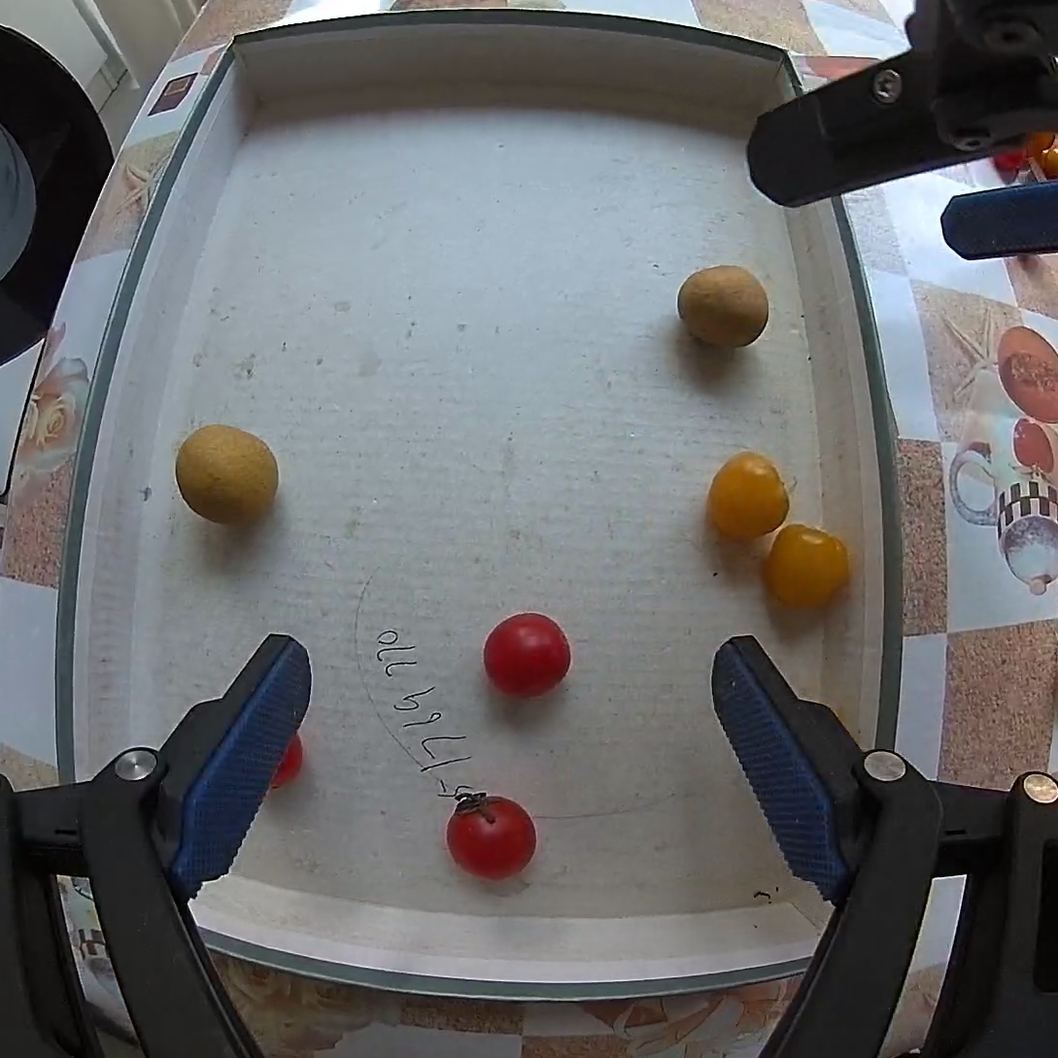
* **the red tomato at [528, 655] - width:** 0.02m
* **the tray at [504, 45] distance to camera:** 0.18m
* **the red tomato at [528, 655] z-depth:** 0.13m
